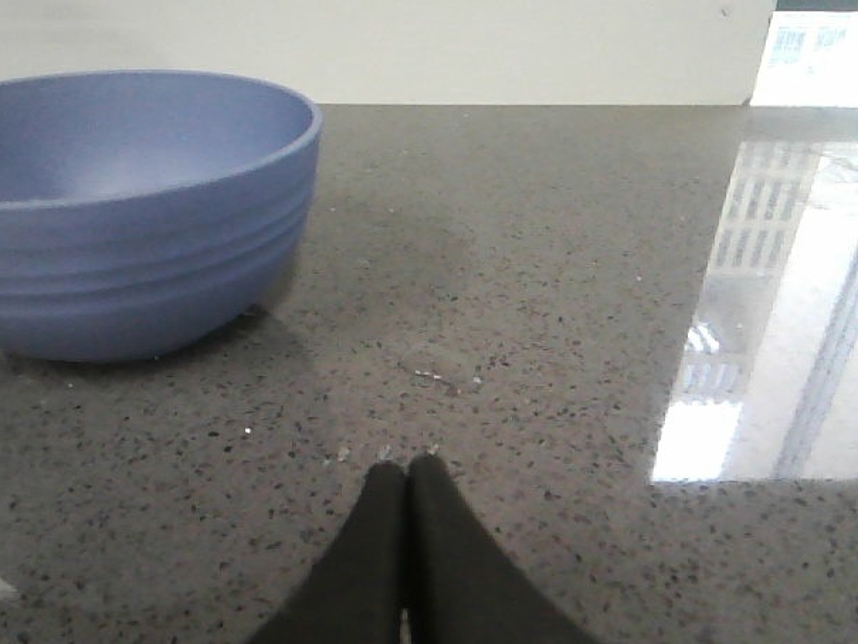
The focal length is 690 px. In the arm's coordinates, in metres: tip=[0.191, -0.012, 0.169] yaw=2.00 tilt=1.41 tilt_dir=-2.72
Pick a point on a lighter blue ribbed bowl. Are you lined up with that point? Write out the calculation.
Lighter blue ribbed bowl: pixel (121, 209)
Spot straight below the gripper: below the picture
Error right in the picture ≈ -0.070 m
Error up in the picture ≈ 0.082 m
Picture right, in the arm's axes = (cos(yaw), sin(yaw)) = (cos(2.00), sin(2.00)) = (-0.416, 0.909)
Picture up, in the arm's axes = (-sin(yaw), cos(yaw)) = (-0.909, -0.416)
Move = error right · picture right + error up · picture up = -0.070 · (-0.416, 0.909) + 0.082 · (-0.909, -0.416) = (-0.045, -0.098) m
Goal = tip + move = (0.191, -0.012) + (-0.045, -0.098) = (0.146, -0.110) m
Length of the move = √((-0.045)² + (-0.098)²) = 0.108 m
Lined up (within 0.02 m)? 0.108 ≥ 0.02, so no
